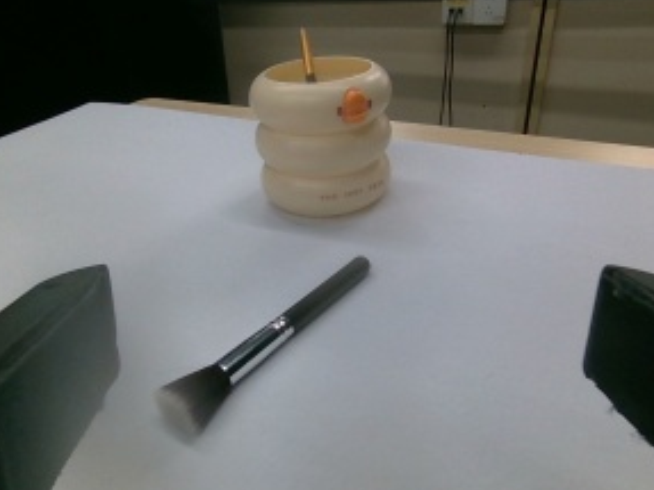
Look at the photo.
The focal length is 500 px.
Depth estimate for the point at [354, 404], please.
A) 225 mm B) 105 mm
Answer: A
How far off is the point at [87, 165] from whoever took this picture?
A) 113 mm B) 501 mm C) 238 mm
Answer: B
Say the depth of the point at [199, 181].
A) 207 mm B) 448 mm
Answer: B
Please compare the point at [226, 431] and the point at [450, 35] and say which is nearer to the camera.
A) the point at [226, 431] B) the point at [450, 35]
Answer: A
